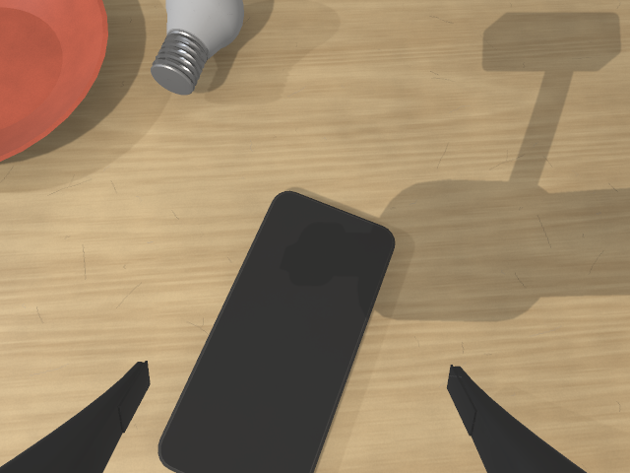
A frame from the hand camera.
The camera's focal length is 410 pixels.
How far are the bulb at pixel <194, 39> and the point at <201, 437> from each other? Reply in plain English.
The estimated distance from the point at <201, 437> to the bulb at pixel <194, 39> is 212 millimeters.

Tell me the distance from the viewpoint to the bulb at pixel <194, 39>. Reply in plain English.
From the viewpoint of this photo, the bulb at pixel <194, 39> is 236 millimeters away.

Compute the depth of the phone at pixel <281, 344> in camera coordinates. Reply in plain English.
The phone at pixel <281, 344> lies at roughly 211 millimeters from the camera.

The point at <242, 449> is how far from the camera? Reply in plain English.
The distance between the lens and the point at <242, 449> is 197 millimeters.

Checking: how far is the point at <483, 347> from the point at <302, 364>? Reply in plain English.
The point at <483, 347> and the point at <302, 364> are 98 millimeters apart.

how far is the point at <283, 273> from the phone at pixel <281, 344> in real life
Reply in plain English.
The straight-line distance between the phone at pixel <281, 344> and the point at <283, 273> is 37 millimeters.

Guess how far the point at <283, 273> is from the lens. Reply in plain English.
The camera sees the point at <283, 273> at a depth of 222 millimeters.

